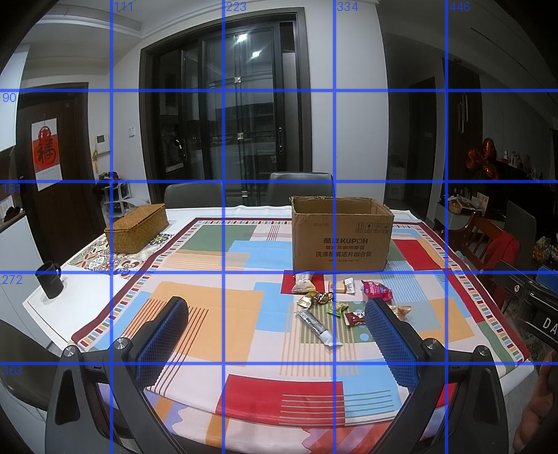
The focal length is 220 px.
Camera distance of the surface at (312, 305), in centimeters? 41.2 cm
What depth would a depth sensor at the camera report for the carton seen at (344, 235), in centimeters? 45.2 cm
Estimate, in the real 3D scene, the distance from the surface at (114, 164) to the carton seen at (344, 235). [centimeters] 244.2 cm
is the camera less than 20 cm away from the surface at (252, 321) no
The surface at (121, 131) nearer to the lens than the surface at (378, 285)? no
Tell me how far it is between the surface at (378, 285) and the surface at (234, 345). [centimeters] 31.2 cm
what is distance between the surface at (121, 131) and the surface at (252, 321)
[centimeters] 231.4 cm
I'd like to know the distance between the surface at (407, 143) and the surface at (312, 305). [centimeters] 376.9 cm
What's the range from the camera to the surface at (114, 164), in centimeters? 175.6 cm
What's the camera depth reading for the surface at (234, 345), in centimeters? 33.0 cm
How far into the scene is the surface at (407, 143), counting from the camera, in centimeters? 292.9 cm
